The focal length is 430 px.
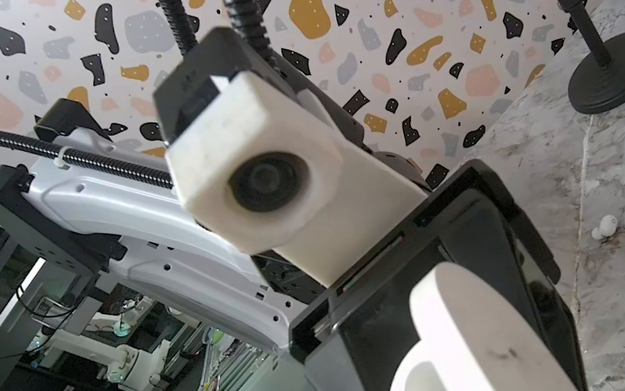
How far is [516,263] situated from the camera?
0.385 ft

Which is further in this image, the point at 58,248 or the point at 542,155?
the point at 542,155

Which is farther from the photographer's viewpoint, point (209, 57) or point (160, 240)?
point (160, 240)

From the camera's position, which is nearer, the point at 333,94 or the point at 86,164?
the point at 86,164

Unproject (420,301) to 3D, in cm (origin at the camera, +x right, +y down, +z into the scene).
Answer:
(2.2, 2.0, 8.5)

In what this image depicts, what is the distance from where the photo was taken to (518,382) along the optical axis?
6.8 cm

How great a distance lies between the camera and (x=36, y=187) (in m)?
0.352

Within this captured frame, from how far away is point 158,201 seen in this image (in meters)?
0.336

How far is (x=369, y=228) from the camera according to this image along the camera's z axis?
0.160 meters

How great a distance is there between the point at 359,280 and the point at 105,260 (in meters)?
0.323

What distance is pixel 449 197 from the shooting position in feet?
0.504

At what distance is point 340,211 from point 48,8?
0.664m

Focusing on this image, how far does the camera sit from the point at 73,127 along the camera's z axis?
0.372 meters

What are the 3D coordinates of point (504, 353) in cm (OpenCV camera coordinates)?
(3.6, 2.8, 7.3)

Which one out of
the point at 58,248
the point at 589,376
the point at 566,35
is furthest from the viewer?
the point at 566,35

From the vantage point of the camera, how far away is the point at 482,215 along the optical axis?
0.428ft

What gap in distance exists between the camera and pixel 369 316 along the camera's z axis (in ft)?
0.483

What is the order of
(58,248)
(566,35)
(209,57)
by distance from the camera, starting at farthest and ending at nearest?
(566,35)
(58,248)
(209,57)

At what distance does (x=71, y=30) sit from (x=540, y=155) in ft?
2.095

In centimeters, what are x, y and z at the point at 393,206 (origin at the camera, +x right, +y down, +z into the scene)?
(3.0, 0.4, 15.8)

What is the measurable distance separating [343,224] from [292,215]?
0.122 ft

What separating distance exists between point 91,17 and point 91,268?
39.2cm

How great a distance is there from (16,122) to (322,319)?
697 mm
